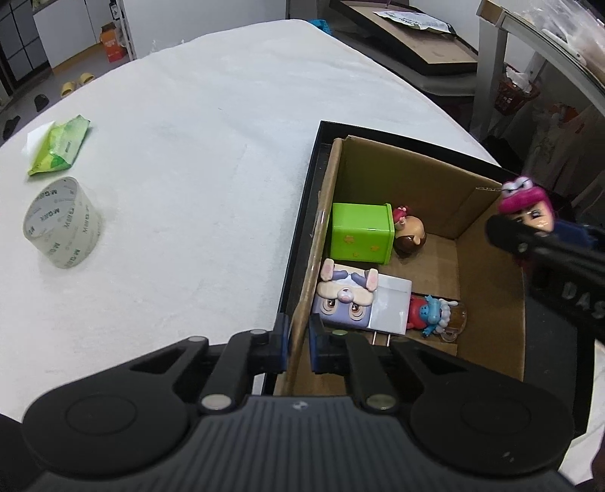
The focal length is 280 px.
Which is closer to the camera if you compare the point at <428, 135> and the point at <311, 61>?
=> The point at <428, 135>.
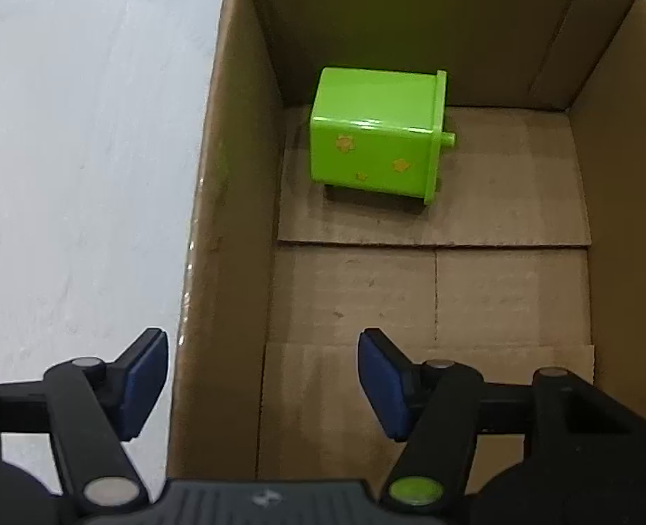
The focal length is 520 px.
Which is closer to the camera if you compare the point at <637, 313> and the point at <521, 300>?
=> The point at <637, 313>.
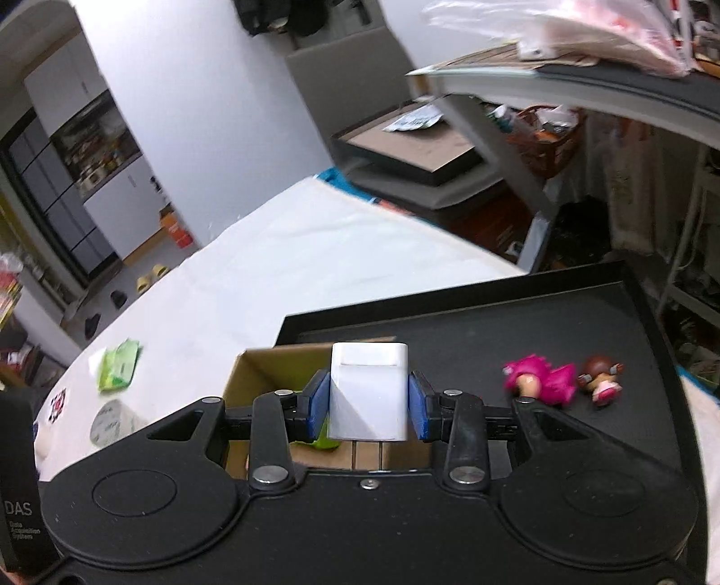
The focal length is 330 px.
Which is closer to the camera if you compare the point at <176, 131> and the point at <249, 180>?
=> The point at <176, 131>.
